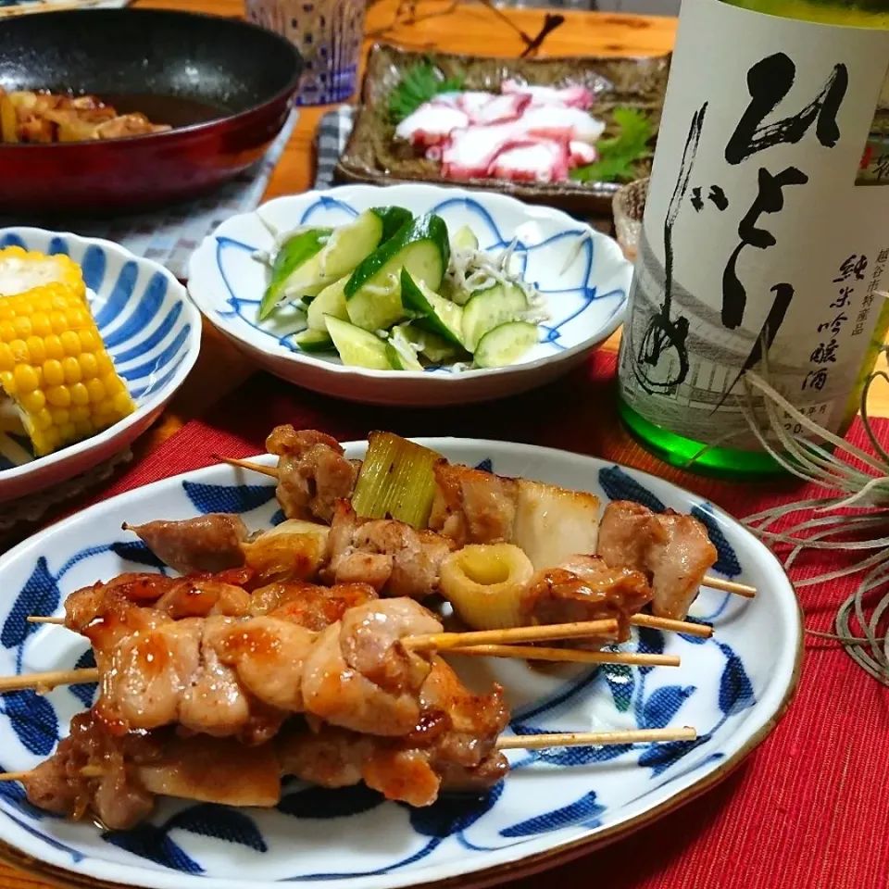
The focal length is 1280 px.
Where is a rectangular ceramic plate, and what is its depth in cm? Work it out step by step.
Location: (490, 75)
Edges: (354, 131), (662, 103)
Span in the image = √((662 - 354)² + (131 - 103)²) = 309 px
Physical span ≈ 14.4 cm
Distance from the camera = focal length × physical span / span in the image = 1280 × 14.4 / 309 = 59.7 cm
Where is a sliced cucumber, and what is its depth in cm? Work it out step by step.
Location: (387, 269)
Edges: (351, 320), (444, 220)
Span in the image = √((444 - 351)² + (320 - 220)²) = 137 px
Physical span ≈ 4.4 cm
Distance from the camera = focal length × physical span / span in the image = 1280 × 4.4 / 137 = 41.1 cm
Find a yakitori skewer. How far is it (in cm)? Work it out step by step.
Location: (549, 628)
Edges: (26, 619), (711, 628)
Span in the image = √((711 - 26)² + (628 - 619)²) = 685 px
Physical span ≈ 15.7 cm
Distance from the camera = focal length × physical span / span in the image = 1280 × 15.7 / 685 = 29.3 cm
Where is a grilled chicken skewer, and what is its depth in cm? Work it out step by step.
Location: (262, 655)
Edges: (3, 682), (674, 659)
Span in the image = √((674 - 3)² + (682 - 659)²) = 671 px
Physical span ≈ 14.4 cm
Distance from the camera = focal length × physical span / span in the image = 1280 × 14.4 / 671 = 27.5 cm
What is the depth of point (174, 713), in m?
0.271
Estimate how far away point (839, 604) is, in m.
0.331
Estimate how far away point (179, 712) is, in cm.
27.1
